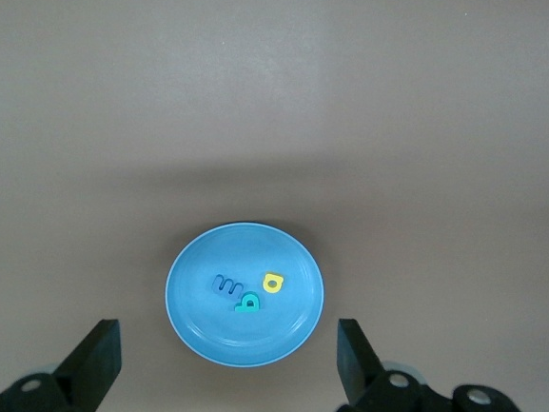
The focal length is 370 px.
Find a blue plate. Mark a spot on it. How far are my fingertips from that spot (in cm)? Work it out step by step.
Where the fingertips would meet: at (230, 327), depth: about 16.4 cm
Blue plate: at (245, 290), depth: about 47.9 cm
Ahead = object depth - fingertip depth = 47.9 - 16.4 = 31.5 cm
Right of the fingertips: about 0.0 cm
Down from the fingertips: about 7.1 cm
Straight-line distance = sqrt(ahead^2 + right^2 + down^2) = sqrt(31.5^2 + 0.0^2 + 7.1^2) = 32.3 cm
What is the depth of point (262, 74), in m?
0.432
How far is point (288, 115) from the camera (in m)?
0.442
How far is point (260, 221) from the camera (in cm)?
46.7
